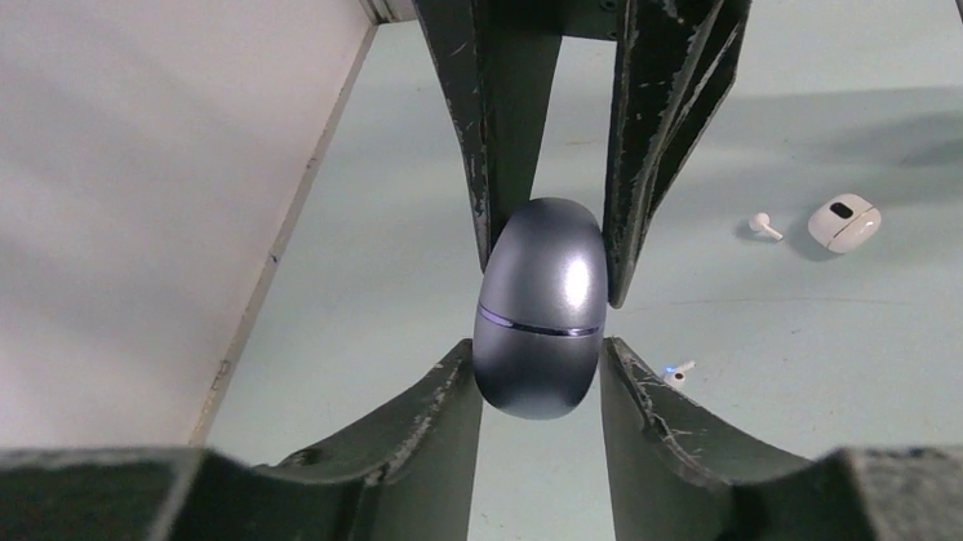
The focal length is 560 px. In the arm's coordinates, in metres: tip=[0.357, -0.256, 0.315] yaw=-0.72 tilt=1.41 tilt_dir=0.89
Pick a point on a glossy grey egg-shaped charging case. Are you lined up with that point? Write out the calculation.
Glossy grey egg-shaped charging case: at (540, 300)
Where the gripper would land if lowered vertically: (641, 515)
Gap right in the picture ≈ 0.008 m, after correcting for the viewing angle (in raw pixels, the point is left of the landing spot)
Gap up in the picture ≈ -0.003 m
Picture right, in the arm's axes = (cos(yaw), sin(yaw)) = (cos(-0.72), sin(-0.72)) = (0.752, -0.659)
Picture up, in the arm's axes = (-sin(yaw), cos(yaw)) = (0.659, 0.752)
Move = gap right × picture right + gap up × picture up = 0.008 × (0.752, -0.659) + (-0.003) × (0.659, 0.752) = (0.004, -0.008) m
Goal = tip + move = (0.357, -0.256) + (0.004, -0.008) = (0.361, -0.264) m
Length of the move = √(0.004² + (-0.008)²) = 0.009 m
Lined up (within 0.02 m)? 0.009 < 0.02, so yes
